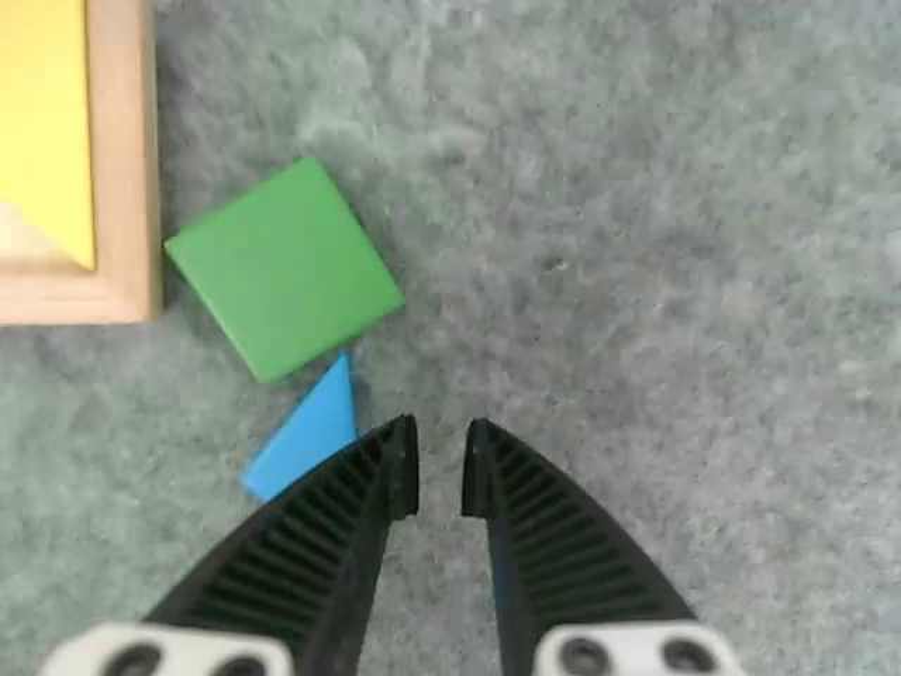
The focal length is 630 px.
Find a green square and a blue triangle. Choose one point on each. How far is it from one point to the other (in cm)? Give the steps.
Green square: pixel (285, 266), depth ≈ 13.1 cm
Blue triangle: pixel (307, 430), depth ≈ 13.3 cm
Offset across the image ≈ 3.4 cm
Depth offset = 13.3 - 13.1 = 0.2 cm
Total distance = √(offset across the image² + depth offset²) = √(3.4² + 0.2²) = 3.4 cm
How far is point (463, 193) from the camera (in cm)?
14.3
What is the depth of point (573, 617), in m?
0.081
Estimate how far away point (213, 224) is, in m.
0.128
